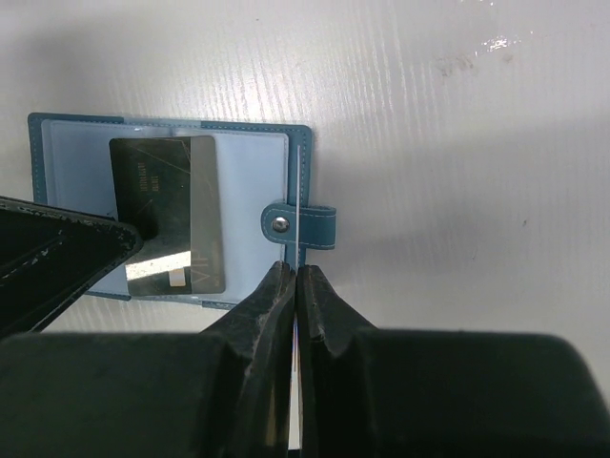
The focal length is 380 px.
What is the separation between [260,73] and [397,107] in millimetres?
71

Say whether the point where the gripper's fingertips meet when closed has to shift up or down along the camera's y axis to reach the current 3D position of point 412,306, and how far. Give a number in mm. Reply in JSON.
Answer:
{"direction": "down", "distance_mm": 26}

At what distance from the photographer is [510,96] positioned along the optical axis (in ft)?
0.589

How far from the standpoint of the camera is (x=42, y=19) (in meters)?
0.194

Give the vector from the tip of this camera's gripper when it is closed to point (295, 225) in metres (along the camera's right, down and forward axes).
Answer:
(-0.001, -0.019, 0.045)

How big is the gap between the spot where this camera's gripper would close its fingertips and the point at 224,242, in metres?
0.072

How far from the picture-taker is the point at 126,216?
20.1cm

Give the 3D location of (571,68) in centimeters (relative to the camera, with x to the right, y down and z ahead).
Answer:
(12.7, -7.4, 17.5)

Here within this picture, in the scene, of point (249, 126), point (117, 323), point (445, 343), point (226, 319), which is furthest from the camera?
point (117, 323)

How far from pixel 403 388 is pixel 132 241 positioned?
0.179 meters

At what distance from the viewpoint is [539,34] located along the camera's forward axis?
173 millimetres

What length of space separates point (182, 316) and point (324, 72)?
0.157 metres

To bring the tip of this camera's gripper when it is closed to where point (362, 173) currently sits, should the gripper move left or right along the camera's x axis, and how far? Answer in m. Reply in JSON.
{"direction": "right", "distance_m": 0.034}

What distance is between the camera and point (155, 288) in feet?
0.689

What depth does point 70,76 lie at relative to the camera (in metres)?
0.198

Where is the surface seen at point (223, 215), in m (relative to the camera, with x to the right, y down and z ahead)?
(-0.043, -0.006, 0.206)

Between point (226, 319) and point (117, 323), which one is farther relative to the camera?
point (117, 323)

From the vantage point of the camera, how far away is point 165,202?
199mm

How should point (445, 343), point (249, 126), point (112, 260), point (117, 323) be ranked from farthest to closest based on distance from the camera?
point (117, 323) > point (249, 126) > point (112, 260) > point (445, 343)

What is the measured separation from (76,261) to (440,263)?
176 mm

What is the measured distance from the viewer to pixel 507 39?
0.573 ft

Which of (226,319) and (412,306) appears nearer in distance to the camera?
(226,319)

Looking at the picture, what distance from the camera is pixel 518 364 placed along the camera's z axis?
0.032 metres

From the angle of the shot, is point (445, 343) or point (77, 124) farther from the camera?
point (77, 124)

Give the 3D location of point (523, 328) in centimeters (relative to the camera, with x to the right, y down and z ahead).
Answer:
(12.0, 5.6, 20.2)

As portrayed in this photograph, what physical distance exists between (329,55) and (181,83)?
3.05 inches

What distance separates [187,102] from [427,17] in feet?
0.414
